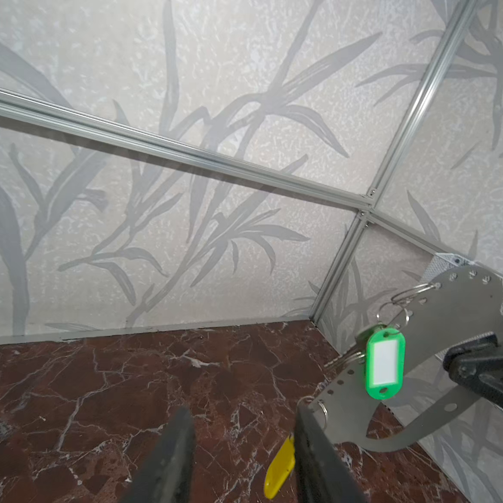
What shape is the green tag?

It is a rounded rectangle.

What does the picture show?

A robot's view of a dark marbled surface beside leaf-patterned walls, with tagged rings hanging on a curved grey metal plate.

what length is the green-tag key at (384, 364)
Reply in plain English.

My estimate is 4.6 cm.

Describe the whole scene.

A reddish-brown marbled surface with pale veins lies in front of light walls printed with grey leaves, with silver metal rails running along them. On the right, a curved grey plate with holes carries metal rings with a green tag and a yellow tag. Two blurry dark gripper fingers poke in at the bottom.

